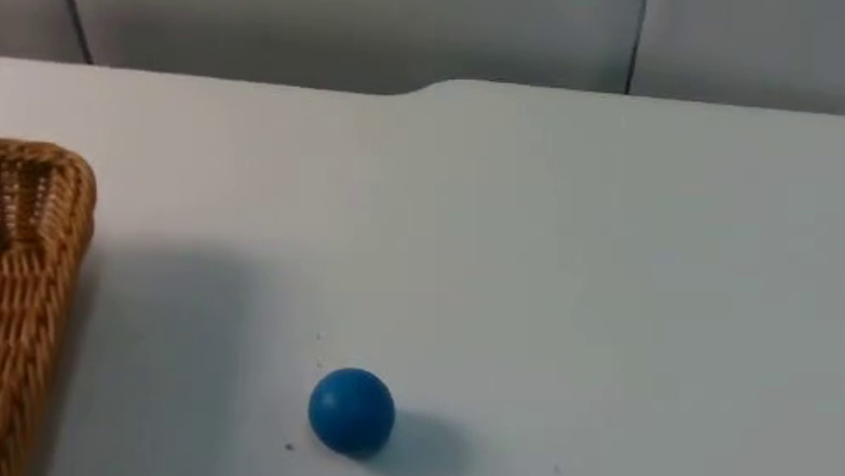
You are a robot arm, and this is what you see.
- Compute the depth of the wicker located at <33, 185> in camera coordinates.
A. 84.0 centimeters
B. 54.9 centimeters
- B. 54.9 centimeters
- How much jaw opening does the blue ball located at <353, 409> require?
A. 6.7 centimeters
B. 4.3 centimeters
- B. 4.3 centimeters
